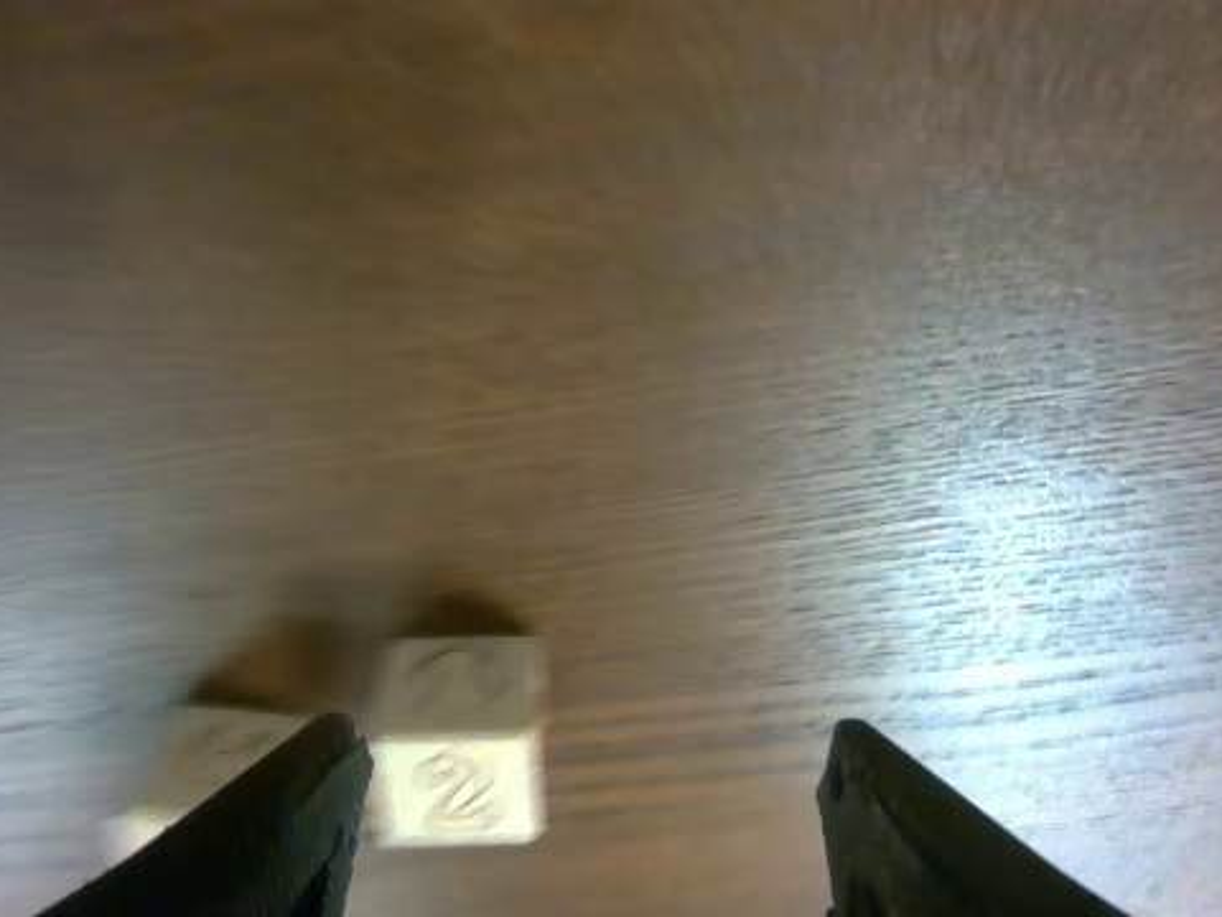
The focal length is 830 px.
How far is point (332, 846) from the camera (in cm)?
8.5
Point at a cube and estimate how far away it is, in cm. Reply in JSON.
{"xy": [456, 793], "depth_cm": 16.8}
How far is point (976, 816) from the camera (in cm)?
6.9
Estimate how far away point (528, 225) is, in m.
0.147
